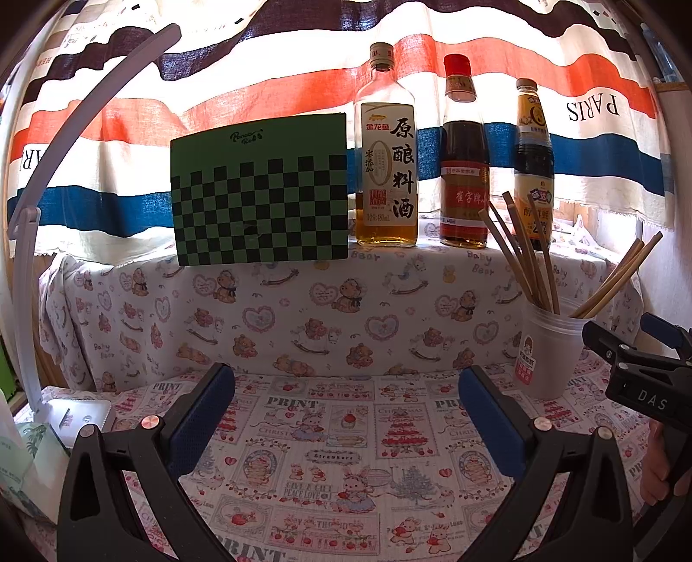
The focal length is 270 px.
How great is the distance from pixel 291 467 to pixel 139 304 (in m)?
0.272

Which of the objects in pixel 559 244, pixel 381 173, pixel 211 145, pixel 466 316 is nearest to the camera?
pixel 211 145

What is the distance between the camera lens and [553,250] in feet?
0.940

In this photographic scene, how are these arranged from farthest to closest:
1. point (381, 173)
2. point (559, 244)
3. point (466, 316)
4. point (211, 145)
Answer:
point (559, 244)
point (466, 316)
point (381, 173)
point (211, 145)

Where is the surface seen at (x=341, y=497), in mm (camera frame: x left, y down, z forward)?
(2, 149, 147)

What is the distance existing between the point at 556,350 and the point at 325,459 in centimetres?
24.2

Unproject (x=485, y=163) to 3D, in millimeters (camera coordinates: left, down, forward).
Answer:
(-163, -146, 252)

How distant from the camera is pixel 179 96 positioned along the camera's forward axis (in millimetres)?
223

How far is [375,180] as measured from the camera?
260mm

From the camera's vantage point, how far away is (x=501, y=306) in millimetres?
275

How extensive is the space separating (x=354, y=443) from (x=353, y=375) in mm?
103

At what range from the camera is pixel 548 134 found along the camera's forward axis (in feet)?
0.727

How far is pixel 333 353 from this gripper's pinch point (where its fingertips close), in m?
0.164

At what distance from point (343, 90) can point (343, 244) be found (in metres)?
0.249

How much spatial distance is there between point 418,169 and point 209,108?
261mm

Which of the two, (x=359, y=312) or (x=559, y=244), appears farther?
(x=559, y=244)

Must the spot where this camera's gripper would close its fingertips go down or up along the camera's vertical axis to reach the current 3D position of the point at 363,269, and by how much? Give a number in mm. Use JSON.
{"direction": "up", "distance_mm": 53}

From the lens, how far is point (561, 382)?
20.9 cm

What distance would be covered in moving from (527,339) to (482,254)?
106mm

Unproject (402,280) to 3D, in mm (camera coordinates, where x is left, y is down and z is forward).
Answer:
(-59, -9, 264)

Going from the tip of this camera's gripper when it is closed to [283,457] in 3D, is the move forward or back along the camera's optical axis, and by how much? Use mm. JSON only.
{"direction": "forward", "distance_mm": 53}

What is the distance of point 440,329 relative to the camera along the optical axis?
28.1 centimetres

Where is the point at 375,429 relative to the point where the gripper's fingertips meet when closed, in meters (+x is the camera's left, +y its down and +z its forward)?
(-0.028, 0.093, 0.085)

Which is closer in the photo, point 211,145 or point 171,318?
point 211,145

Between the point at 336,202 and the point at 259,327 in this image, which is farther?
the point at 259,327

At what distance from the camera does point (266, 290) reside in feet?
0.859

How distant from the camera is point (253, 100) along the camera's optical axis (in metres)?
0.256
